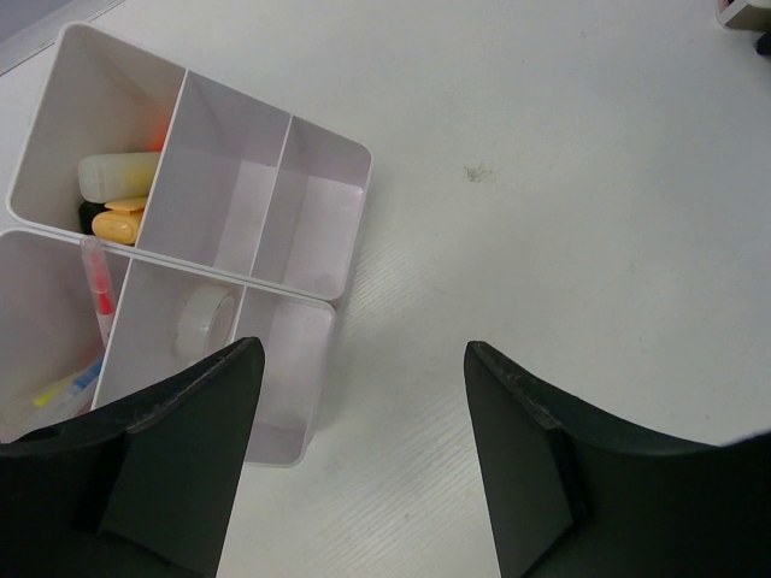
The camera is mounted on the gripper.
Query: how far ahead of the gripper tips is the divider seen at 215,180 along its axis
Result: approximately 15.9 cm
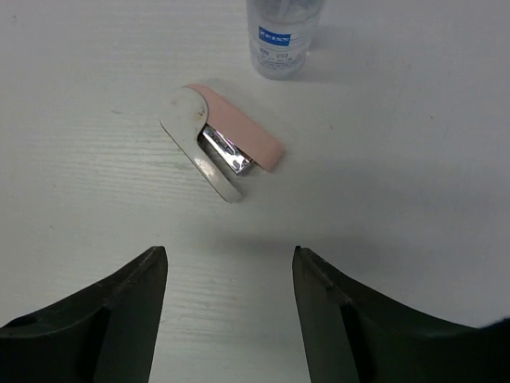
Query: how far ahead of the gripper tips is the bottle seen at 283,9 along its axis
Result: approximately 5.6 cm
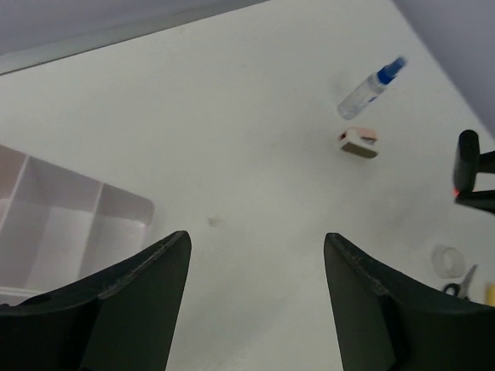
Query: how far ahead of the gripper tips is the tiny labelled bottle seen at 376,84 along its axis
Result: approximately 34.6 cm
